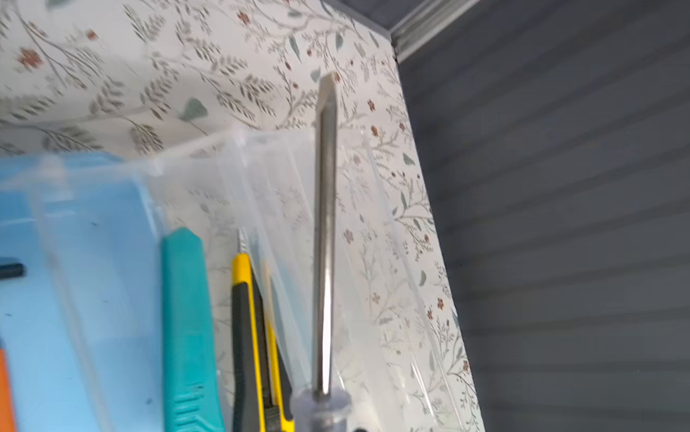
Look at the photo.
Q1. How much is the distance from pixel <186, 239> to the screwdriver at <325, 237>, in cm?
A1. ~14.5 cm

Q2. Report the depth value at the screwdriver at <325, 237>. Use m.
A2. 0.086 m from the camera.

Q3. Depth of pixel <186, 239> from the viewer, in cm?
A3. Around 20.1 cm.

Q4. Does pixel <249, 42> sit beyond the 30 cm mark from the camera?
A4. yes

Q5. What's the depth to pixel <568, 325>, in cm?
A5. It's 52.3 cm away.

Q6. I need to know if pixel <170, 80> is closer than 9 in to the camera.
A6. no

